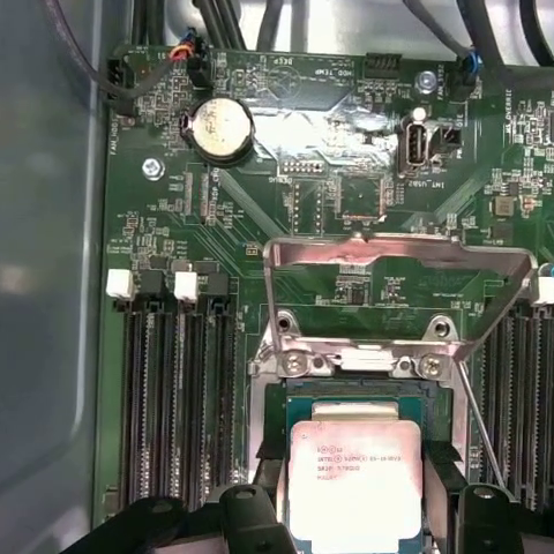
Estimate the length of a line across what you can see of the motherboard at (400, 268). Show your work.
Real span: about 13.9 cm
Edges: (397, 461), (405, 59)
Apparent span = sqrt((405 - 397)^2 + (461 - 59)^2) = 402 px
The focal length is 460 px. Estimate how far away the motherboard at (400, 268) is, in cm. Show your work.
Depth = focal length * real span / apparent span = 460 * 13.9 / 402 = 15.9 cm
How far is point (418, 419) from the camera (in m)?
0.15
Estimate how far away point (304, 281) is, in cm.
16.1
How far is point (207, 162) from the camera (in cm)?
15.9
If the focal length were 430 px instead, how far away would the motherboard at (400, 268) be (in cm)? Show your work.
Depth = focal length * real span / apparent span = 430 * 13.9 / 402 = 14.9 cm
